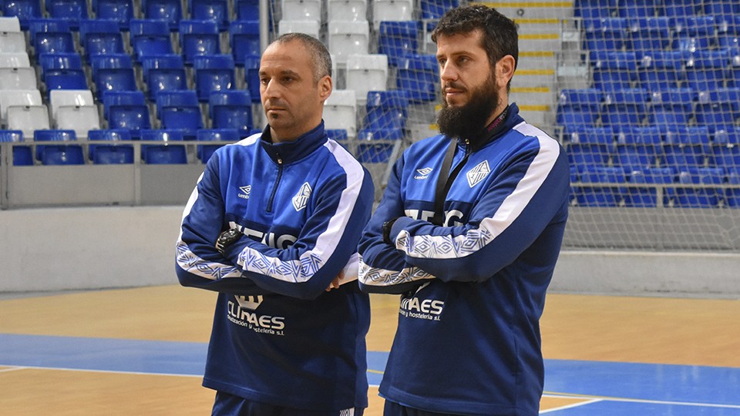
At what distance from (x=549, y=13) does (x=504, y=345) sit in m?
13.3

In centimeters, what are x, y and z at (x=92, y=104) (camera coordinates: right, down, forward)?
(-352, -132, 1401)

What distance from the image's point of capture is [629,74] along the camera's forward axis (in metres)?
14.8

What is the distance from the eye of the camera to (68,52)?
597 inches

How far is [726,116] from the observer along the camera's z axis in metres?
14.1

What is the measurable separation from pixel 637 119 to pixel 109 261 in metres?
6.87

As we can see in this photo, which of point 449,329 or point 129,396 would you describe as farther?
point 129,396

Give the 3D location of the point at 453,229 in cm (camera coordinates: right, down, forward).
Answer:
(24, 6, 310)

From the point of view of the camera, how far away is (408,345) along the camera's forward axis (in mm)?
3078

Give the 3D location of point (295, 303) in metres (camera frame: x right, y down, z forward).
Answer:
(-0.24, 0.30, 3.51)

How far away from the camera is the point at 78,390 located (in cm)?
697

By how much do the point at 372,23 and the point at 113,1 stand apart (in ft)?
12.5

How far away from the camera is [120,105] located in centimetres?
1411

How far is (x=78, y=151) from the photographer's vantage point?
41.6ft

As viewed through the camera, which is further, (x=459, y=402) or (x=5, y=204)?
(x=5, y=204)

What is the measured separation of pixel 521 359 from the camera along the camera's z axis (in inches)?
120

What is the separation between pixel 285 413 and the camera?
3441 millimetres

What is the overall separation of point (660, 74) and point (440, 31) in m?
12.3

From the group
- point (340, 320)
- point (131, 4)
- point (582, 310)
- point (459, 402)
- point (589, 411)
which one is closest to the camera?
point (459, 402)

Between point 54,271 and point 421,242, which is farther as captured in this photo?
point 54,271

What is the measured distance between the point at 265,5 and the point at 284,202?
9023 mm

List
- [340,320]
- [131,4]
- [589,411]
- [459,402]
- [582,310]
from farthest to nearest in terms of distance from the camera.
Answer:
1. [131,4]
2. [582,310]
3. [589,411]
4. [340,320]
5. [459,402]

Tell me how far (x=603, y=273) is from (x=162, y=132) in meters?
5.52
